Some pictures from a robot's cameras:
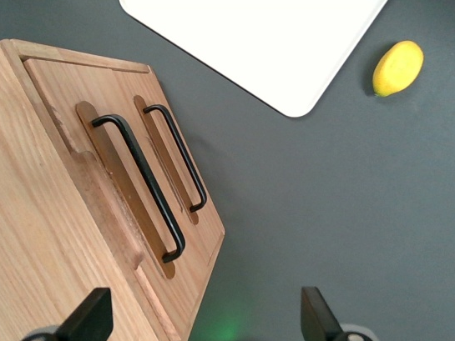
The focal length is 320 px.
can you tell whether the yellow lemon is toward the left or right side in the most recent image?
right
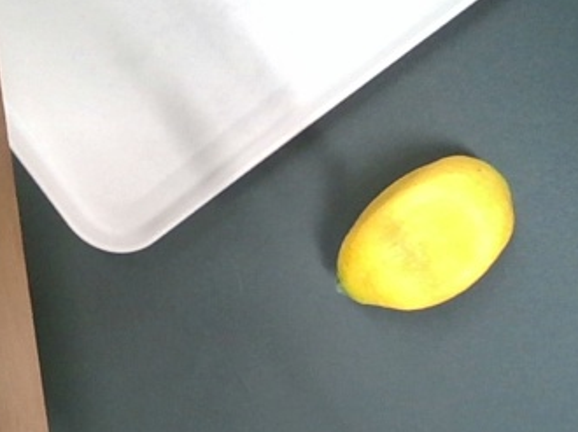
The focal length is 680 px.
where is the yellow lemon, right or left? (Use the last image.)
right
